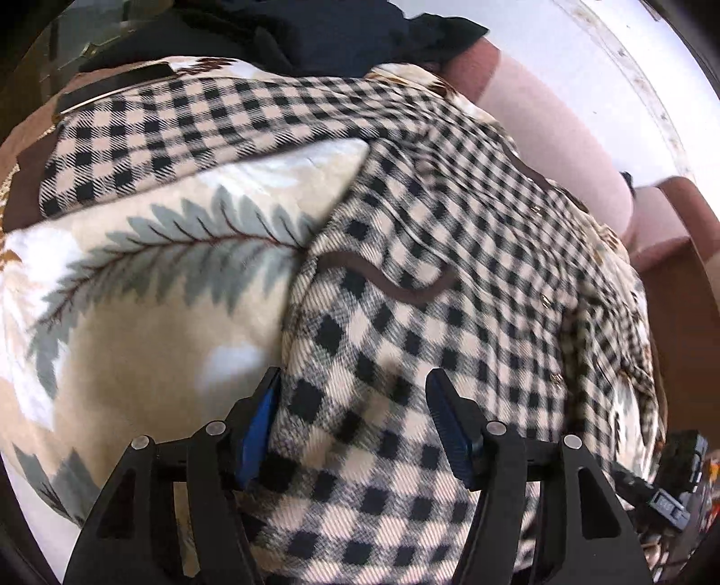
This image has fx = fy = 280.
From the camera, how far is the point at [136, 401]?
Close to 9.0 cm.

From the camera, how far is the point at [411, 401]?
Close to 13.9 cm.

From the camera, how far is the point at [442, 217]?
Close to 21.0 cm.

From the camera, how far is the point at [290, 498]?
Close to 9.4 cm.

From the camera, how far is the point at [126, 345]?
Close to 9.7 cm.

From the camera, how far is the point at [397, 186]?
Close to 19.5 cm.

